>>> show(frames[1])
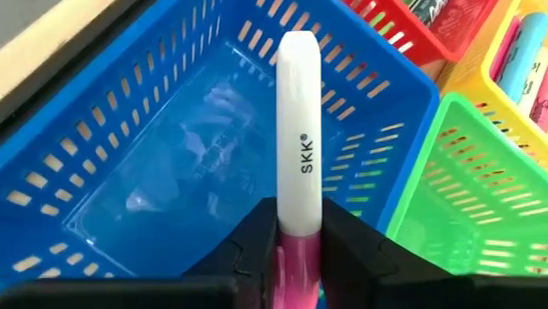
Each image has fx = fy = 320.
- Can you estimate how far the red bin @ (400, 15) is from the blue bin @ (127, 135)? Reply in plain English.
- 0.138 m
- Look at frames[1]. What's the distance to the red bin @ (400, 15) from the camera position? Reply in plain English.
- Depth: 0.156 m.
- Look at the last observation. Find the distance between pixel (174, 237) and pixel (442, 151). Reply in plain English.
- ~0.145 m
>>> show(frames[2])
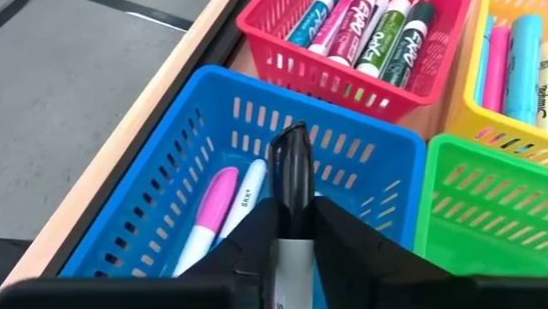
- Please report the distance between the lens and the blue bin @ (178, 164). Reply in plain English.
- 0.154 m from the camera.
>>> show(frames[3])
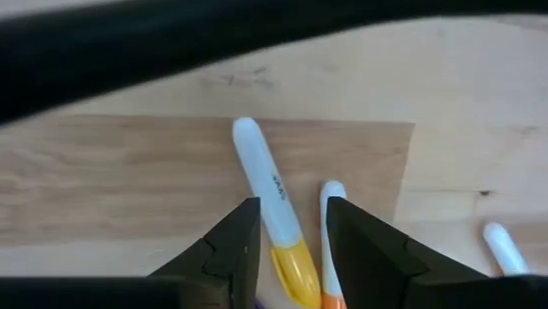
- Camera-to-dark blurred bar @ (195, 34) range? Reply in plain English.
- Maybe 0.102 m.
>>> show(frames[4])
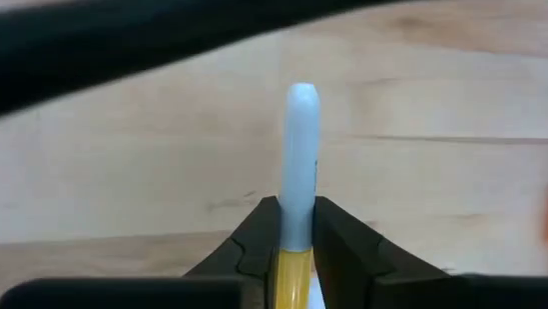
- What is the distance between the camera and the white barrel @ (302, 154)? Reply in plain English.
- Approximately 0.094 m.
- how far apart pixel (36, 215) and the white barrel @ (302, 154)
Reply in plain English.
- I get 0.107 m.
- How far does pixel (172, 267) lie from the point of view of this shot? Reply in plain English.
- Approximately 0.141 m.
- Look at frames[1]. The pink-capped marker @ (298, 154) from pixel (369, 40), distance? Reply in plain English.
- approx 0.088 m
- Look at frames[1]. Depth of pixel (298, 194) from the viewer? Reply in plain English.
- It's 0.082 m away.
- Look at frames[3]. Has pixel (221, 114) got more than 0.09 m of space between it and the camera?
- yes
